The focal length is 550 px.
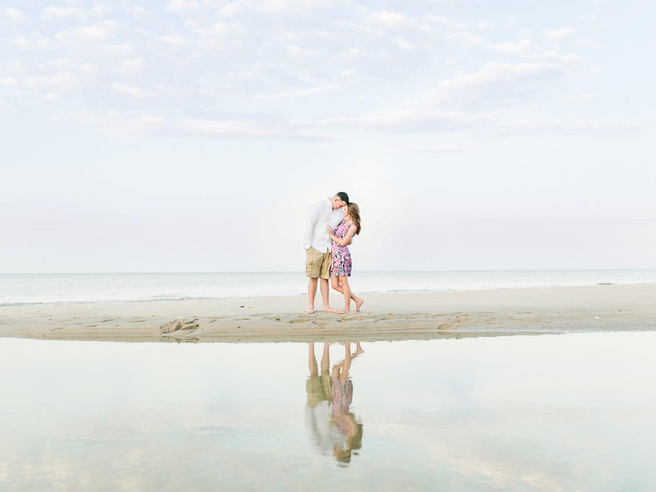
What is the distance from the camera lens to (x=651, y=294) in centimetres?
1507

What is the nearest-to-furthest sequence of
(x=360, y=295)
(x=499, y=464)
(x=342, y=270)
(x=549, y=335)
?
(x=499, y=464), (x=549, y=335), (x=342, y=270), (x=360, y=295)

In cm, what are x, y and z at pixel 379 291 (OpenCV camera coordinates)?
(201, 178, 2153)

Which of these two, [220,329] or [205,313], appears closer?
[220,329]

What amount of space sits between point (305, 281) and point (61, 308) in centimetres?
3408

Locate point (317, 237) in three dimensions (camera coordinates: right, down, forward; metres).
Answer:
(-0.18, -0.14, 8.94)

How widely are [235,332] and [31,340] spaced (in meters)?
2.59

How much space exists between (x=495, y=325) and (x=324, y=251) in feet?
9.40

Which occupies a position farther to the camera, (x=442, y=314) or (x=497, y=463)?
(x=442, y=314)

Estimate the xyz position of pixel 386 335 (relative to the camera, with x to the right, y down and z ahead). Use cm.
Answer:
(79, 120, 742)

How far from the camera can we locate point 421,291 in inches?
763

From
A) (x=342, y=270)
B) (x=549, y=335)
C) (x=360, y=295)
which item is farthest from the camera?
(x=360, y=295)

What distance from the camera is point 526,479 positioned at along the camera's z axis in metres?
2.33

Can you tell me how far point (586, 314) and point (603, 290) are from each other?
31.1ft

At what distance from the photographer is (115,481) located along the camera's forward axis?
2.29 meters

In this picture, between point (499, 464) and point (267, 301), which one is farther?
point (267, 301)

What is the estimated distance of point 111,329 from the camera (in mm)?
7715

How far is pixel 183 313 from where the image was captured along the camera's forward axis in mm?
9793

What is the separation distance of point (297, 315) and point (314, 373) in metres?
3.85

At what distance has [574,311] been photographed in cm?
1010

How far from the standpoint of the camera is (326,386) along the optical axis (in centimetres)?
416

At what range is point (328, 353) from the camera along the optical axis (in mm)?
5805

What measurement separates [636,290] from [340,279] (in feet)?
40.5
